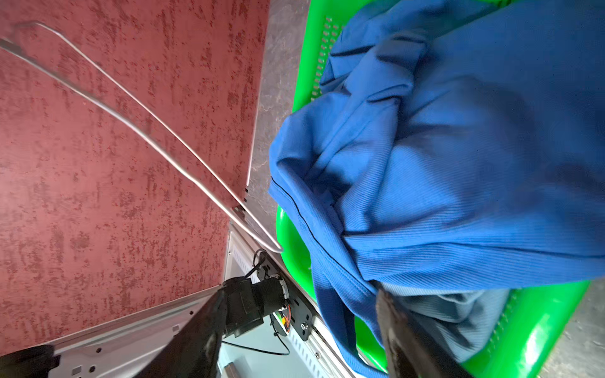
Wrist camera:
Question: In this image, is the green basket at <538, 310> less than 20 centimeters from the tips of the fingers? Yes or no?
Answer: Yes

